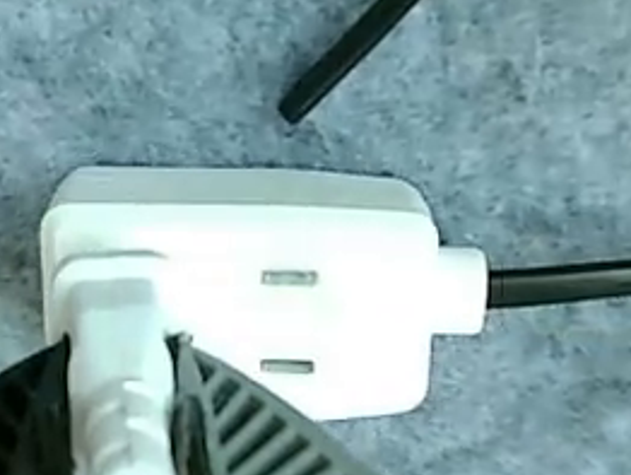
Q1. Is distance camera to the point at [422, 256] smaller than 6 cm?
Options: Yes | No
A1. No

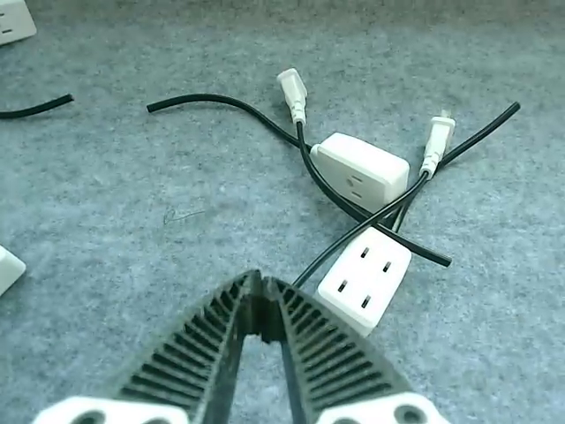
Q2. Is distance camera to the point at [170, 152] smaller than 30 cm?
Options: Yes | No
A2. Yes

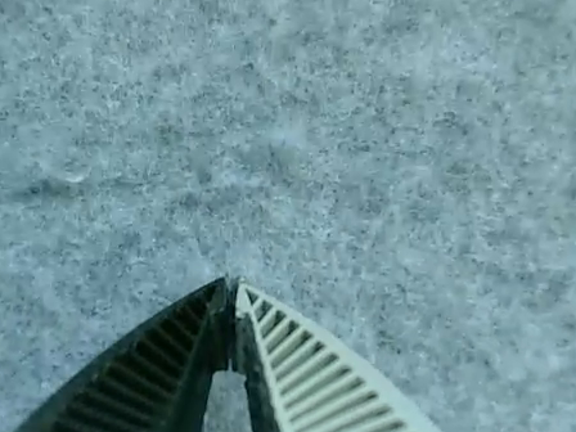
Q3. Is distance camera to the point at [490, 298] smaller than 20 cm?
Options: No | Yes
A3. Yes

